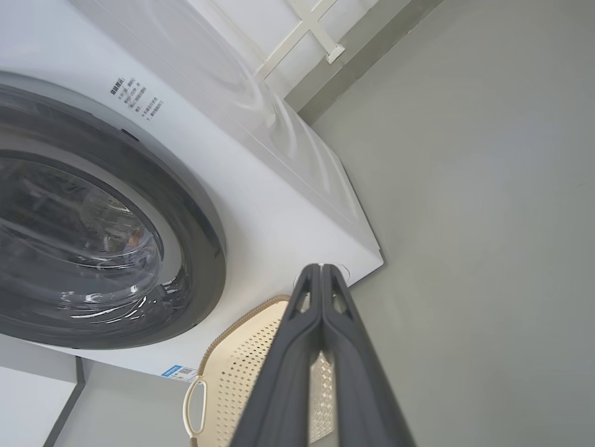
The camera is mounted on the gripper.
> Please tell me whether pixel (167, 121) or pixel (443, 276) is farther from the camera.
pixel (443, 276)
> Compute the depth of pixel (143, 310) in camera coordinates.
50.8 centimeters
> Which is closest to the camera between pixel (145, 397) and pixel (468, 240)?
pixel (468, 240)
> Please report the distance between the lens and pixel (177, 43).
41.0 centimeters
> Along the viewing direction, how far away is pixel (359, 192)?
70.5 centimeters
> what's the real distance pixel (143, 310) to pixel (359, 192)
49.5 centimeters
